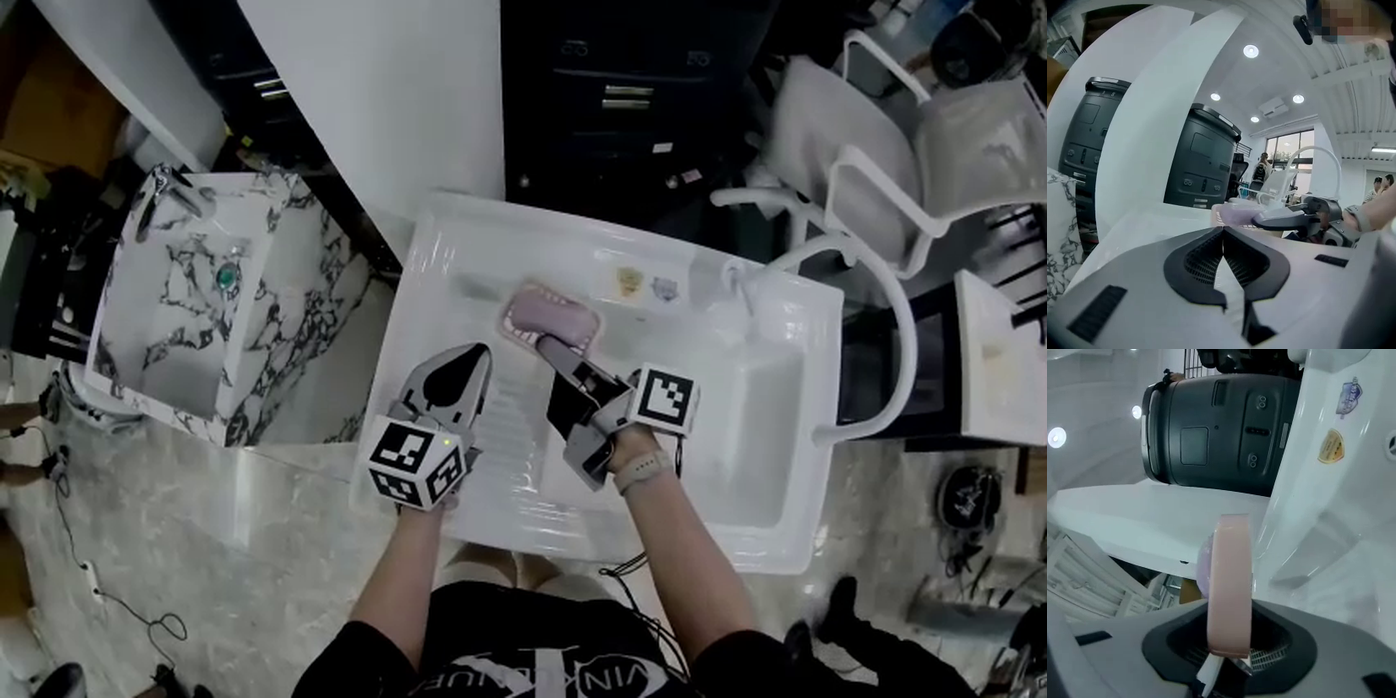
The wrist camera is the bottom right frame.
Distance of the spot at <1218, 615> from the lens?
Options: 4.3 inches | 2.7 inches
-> 2.7 inches
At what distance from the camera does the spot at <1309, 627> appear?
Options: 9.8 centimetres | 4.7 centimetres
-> 4.7 centimetres
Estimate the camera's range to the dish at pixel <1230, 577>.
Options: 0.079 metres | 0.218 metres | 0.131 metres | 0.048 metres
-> 0.079 metres
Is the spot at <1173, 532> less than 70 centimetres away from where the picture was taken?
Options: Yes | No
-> Yes
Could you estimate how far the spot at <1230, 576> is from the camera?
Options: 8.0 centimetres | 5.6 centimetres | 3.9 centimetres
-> 8.0 centimetres
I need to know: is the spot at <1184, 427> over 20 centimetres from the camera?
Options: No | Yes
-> Yes
